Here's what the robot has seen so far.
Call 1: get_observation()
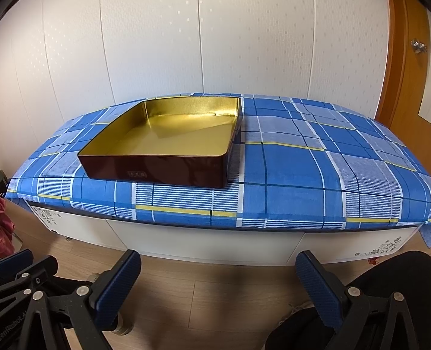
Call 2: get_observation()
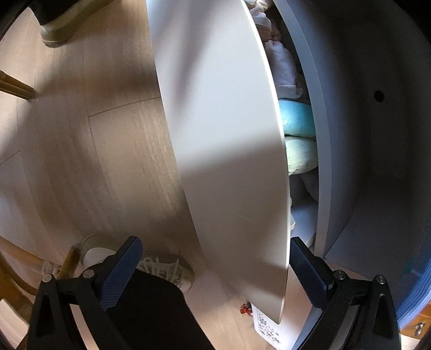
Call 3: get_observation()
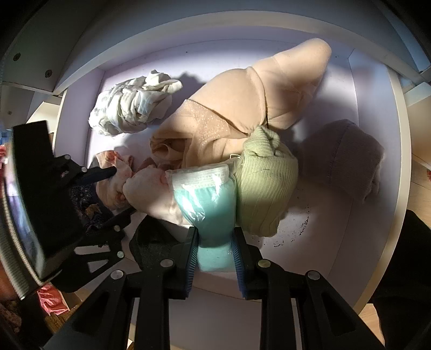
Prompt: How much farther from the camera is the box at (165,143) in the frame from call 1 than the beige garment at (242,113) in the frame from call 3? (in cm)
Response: 27.0cm.

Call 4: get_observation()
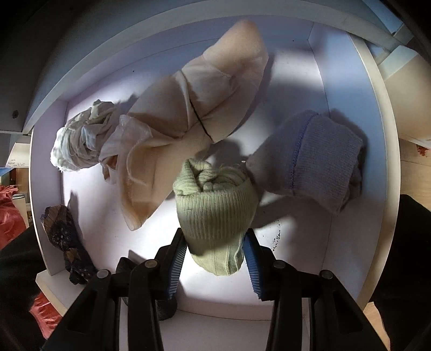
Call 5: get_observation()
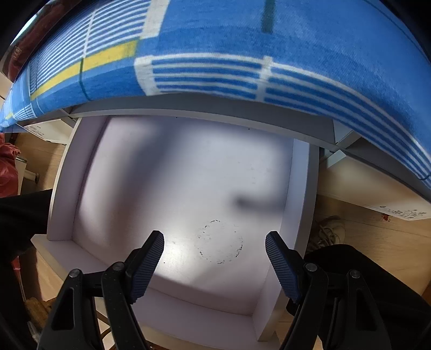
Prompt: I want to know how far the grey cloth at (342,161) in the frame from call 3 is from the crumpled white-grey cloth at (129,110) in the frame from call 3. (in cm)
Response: 20.7cm.

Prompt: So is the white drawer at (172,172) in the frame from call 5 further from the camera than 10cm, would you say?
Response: Yes.

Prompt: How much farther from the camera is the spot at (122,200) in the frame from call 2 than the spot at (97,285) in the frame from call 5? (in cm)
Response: 20.7cm.

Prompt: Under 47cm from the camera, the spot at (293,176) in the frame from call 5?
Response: Yes.

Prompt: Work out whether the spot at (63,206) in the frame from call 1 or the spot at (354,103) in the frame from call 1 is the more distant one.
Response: The spot at (354,103) in the frame from call 1.

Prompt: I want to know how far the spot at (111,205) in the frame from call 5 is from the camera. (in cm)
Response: 27.6cm.

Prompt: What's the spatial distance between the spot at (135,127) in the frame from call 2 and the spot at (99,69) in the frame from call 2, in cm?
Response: 13.7cm.

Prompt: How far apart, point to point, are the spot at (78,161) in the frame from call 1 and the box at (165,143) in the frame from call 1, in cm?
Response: 23.1cm.

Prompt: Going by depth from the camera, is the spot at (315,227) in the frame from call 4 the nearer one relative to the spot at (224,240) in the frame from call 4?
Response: No.

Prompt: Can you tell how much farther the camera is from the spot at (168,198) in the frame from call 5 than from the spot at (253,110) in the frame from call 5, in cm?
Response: 8.7cm.

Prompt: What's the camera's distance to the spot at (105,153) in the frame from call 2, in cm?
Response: 24.1cm.

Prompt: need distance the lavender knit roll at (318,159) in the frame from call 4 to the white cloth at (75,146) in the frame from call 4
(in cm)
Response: 21.7cm.

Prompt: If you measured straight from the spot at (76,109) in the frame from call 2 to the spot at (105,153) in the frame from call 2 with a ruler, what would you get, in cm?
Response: 10.1cm.

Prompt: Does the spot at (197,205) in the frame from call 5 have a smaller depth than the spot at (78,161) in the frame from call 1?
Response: Yes.

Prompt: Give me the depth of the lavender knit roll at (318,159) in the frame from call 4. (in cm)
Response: 9.0cm.

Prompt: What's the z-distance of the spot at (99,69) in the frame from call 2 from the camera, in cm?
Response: 20.9cm.

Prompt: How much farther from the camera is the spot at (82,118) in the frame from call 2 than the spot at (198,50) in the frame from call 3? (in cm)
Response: 3.6cm.

